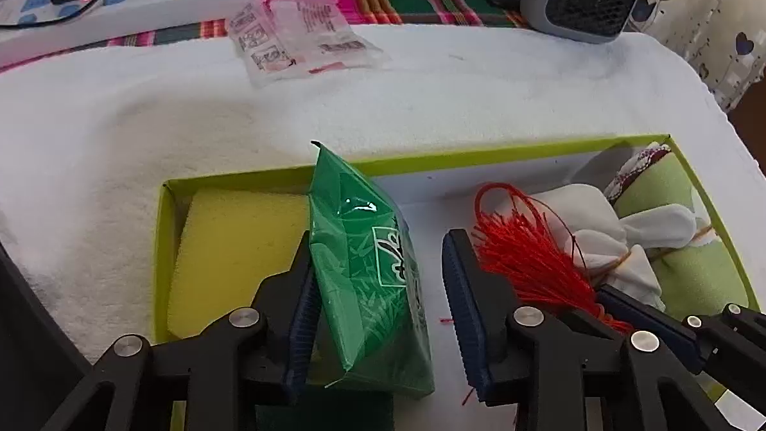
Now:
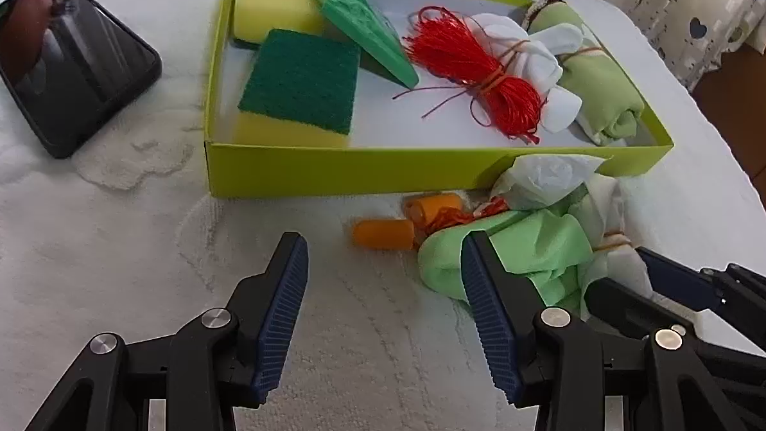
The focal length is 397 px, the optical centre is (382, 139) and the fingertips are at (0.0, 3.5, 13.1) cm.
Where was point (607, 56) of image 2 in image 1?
[719, 238]
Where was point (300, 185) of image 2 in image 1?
out of view
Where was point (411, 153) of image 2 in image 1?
out of view
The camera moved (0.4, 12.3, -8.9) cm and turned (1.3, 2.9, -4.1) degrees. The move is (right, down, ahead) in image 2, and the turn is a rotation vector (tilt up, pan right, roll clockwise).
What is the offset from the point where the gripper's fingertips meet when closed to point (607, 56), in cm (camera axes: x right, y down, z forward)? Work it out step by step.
Match in image 1: (719, 238)
Lens distortion: too large to triangulate
Estimated depth: about 24.1 cm
Right of the camera: about 15.8 cm
Down from the camera: about -5.8 cm
From the fingertips = (right, down, depth) - fingertips = (15.8, -5.8, 24.1) - (0.0, 3.5, 13.1) = (15.8, -9.3, 11.0) cm
Would closing now pinch that exact spot? no
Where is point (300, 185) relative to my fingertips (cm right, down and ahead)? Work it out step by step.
Match in image 1: out of view, so can't triangulate
Estimated depth: about 15.2 cm
Right of the camera = (x - centre x) * depth / focal length = (300 - 382) * 15.2 / 397 = -3.1 cm
Down from the camera = (y - centre y) * depth / focal length = (185 - 139) * 15.2 / 397 = 1.8 cm
From the fingertips = (right, down, depth) - fingertips = (-3.1, 1.8, 15.2) - (0.0, 3.5, 13.1) = (-3.1, -1.7, 2.1) cm
Would closing now pinch that exact spot? no
